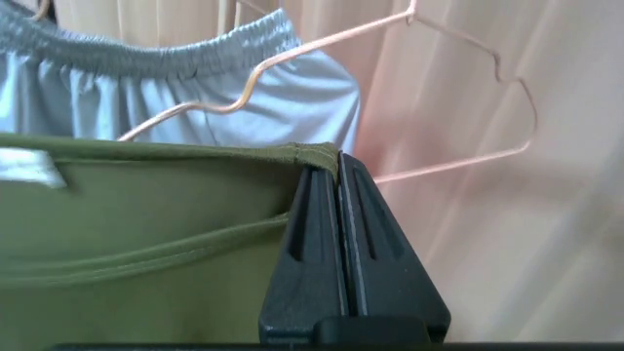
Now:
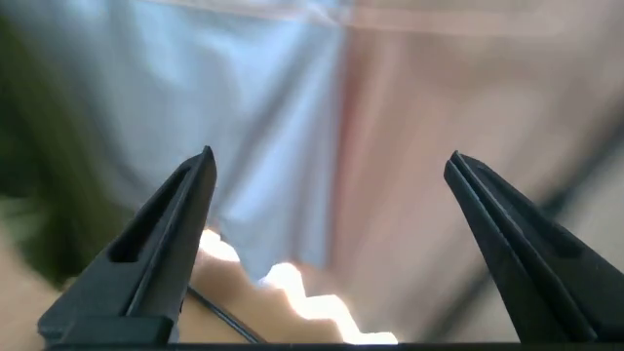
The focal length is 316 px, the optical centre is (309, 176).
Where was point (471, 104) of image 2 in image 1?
[491, 228]
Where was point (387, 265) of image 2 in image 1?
out of view
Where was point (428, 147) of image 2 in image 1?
[448, 266]
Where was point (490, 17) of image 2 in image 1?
[504, 150]
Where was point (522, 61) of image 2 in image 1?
[541, 192]
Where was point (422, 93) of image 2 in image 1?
[439, 214]
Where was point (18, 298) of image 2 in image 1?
out of view
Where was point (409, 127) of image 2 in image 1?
[428, 245]
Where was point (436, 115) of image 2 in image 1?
[455, 235]
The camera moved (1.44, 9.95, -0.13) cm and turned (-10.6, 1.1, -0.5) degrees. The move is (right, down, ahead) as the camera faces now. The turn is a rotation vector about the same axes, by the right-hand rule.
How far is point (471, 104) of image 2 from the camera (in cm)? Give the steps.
Match in image 1: (491, 228)
Lens distortion: small
With the camera's turn undone = (491, 228) rotated by (10.6, -1.1, 0.5) degrees = (480, 170)
Parallax in y = 170 - 104 = 66 px
Pixels from centre = 170 - 176 = -6 px
Depth = (focal length · move down - pixels from centre · move ahead) / parallax = (316 · 9.95 - (-6) · (-0.13)) / 66 = (3144.2 - 0.78) / 66 = 3143.42 / 66 = 47.6 cm
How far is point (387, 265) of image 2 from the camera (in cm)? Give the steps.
Match in image 1: out of view, so can't triangulate
Depth ≈ 71.8 cm
